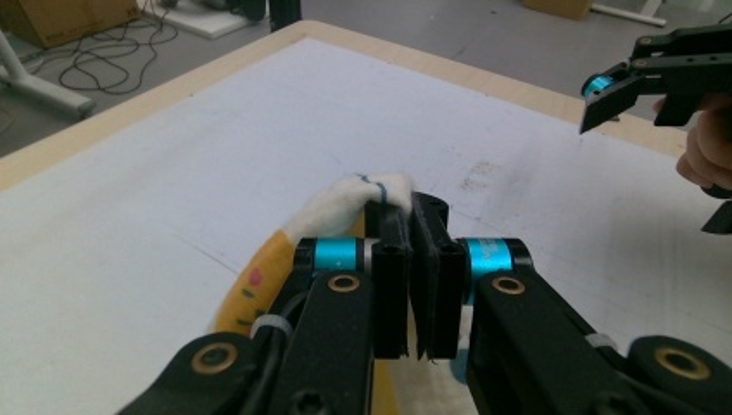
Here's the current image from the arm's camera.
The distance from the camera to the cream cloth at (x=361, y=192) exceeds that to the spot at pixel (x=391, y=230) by 0.021 m.
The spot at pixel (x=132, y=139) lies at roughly 0.326 m from the camera.
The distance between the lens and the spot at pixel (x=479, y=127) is 0.380 m.
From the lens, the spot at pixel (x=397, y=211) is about 0.105 m away.
